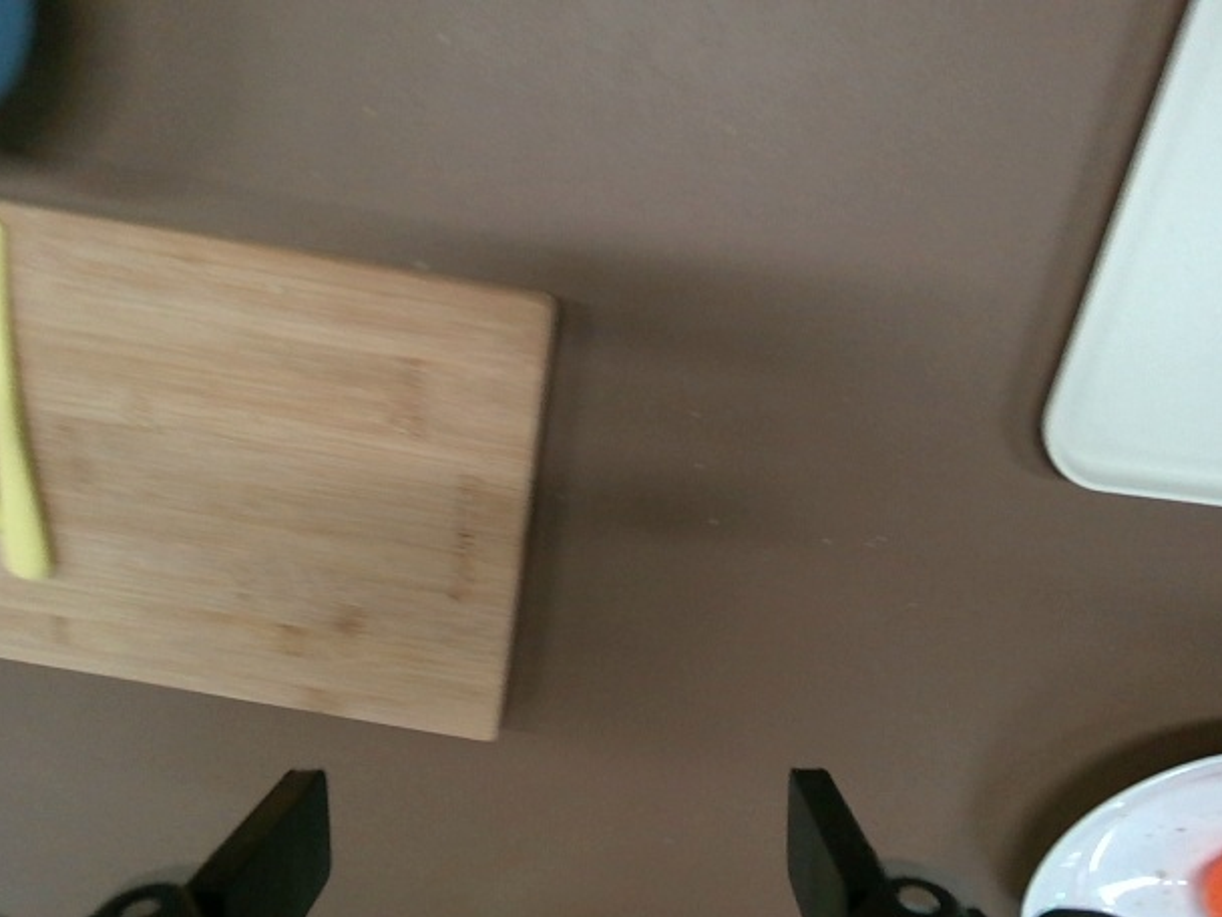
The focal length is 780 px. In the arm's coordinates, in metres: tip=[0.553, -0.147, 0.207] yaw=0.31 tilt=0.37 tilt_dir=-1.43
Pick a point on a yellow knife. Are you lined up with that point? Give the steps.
Yellow knife: pixel (1, 403)
Spot straight below the gripper: (614, 425)
Offset right in the image ≈ -0.275 m
Offset up in the image ≈ 0.018 m
Image right, in the arm's axes = (cos(yaw), sin(yaw)) = (cos(0.31), sin(0.31)) = (0.952, 0.305)
Image up, in the arm's axes = (-sin(yaw), cos(yaw)) = (-0.305, 0.952)
Move = offset right × image right + offset up × image up = -0.275 × (0.952, 0.305) + 0.018 × (-0.305, 0.952) = (-0.267, -0.067) m
Goal = tip + move = (0.553, -0.147) + (-0.267, -0.067) = (0.286, -0.214) m
Distance to move = √((-0.267)² + (-0.067)²) = 0.275 m
Lined up (within 0.02 m)? 0.275 ≥ 0.02, so no
